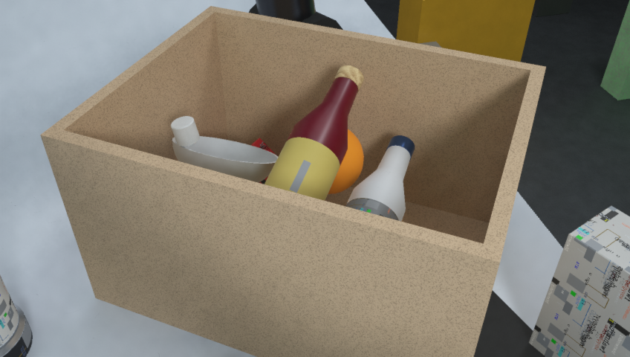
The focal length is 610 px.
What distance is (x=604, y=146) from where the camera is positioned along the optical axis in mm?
2098

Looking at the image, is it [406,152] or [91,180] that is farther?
[406,152]

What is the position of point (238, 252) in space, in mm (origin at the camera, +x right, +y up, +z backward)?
(-66, -64, -530)

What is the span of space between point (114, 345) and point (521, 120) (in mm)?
461

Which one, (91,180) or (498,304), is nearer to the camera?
(91,180)

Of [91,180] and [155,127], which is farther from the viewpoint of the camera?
[155,127]

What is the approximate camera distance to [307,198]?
1.556 ft

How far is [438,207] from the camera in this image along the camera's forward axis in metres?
0.787

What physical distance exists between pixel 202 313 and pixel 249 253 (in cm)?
12.5

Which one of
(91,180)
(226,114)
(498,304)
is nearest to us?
(91,180)

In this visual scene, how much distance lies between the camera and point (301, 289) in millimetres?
527

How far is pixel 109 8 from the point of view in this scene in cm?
127.9

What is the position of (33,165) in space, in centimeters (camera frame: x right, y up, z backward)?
(-39.7, 1.8, -86.4)

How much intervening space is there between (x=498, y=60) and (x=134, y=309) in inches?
18.54

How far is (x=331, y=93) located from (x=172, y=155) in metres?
0.215

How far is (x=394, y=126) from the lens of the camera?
74.0 centimetres

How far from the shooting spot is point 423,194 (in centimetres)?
78.4

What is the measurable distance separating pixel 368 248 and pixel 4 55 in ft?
3.062

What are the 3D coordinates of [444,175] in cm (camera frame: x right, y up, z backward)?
(16.0, 0.3, -75.5)

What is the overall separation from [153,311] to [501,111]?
1.422 ft

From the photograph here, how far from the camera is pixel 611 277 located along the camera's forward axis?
1.690 ft

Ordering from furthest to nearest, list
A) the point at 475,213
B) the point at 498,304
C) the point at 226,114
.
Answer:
the point at 226,114
the point at 475,213
the point at 498,304

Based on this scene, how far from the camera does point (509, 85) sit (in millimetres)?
653
